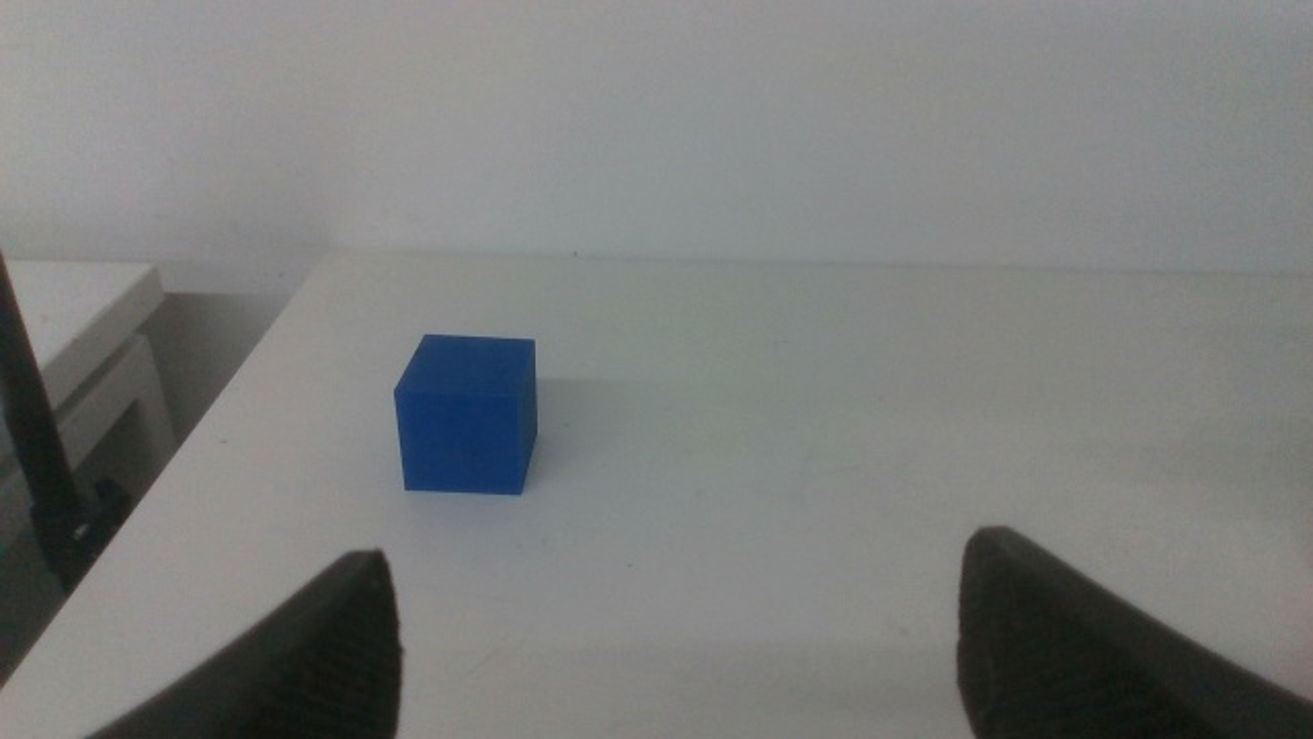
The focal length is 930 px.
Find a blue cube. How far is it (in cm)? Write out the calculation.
Position in the image: (466, 389)
Edge pixels: (462, 491), (469, 338)
Apparent size = √((469 − 462)² + (491 − 338)²) = 153 px
Actual size ≈ 6.9 cm
Distance from the camera = focal length × actual size ÷ apparent size = 930 × 6.9 ÷ 153 = 41.9 cm
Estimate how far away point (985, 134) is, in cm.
60.8
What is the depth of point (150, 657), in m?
0.329
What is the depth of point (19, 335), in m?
0.426
